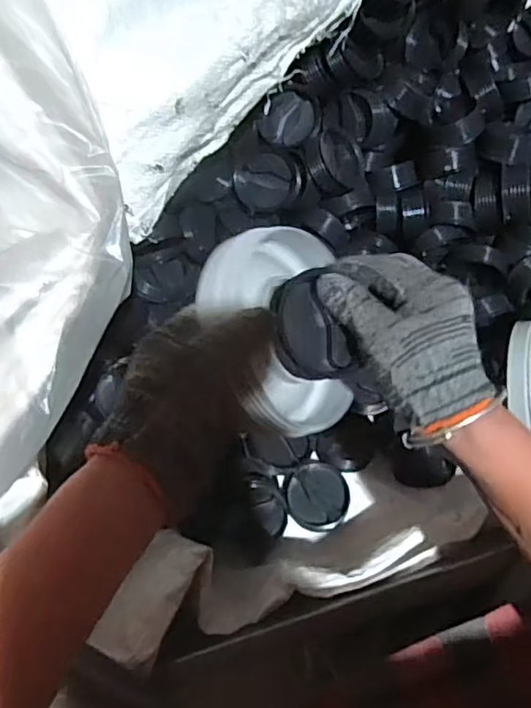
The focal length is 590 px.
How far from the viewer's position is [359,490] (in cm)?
65.7

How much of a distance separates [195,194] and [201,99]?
122 millimetres

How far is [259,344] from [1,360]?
17.1 centimetres

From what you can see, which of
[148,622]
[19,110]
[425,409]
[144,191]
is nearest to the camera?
[425,409]

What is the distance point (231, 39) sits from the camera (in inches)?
19.52

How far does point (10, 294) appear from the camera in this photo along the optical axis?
0.383m

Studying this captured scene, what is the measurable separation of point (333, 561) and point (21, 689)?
396mm

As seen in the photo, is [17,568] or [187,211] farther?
[187,211]

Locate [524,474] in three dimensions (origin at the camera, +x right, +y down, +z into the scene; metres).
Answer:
(0.139, 0.064, 0.328)

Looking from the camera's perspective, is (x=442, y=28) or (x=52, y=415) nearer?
(x=52, y=415)

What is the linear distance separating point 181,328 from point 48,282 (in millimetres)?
119

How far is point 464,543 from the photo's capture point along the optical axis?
51.7 cm

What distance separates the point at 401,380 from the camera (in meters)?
0.344

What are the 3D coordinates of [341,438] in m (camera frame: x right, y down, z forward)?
(0.082, 0.091, 0.655)

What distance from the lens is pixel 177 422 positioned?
0.954 ft

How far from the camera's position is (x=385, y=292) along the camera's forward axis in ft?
1.183

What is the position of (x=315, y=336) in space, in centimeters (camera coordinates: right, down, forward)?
(3.3, -1.2, 38.5)

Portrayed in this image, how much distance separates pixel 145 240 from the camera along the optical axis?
1.855 ft

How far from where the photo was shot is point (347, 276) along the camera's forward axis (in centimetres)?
37.0

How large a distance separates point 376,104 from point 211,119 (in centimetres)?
21.8

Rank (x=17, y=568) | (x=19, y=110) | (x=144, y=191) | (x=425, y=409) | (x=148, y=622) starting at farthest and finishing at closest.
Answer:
(x=144, y=191), (x=148, y=622), (x=19, y=110), (x=425, y=409), (x=17, y=568)

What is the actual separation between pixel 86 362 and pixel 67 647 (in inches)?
6.97

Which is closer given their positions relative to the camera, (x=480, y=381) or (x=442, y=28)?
(x=480, y=381)
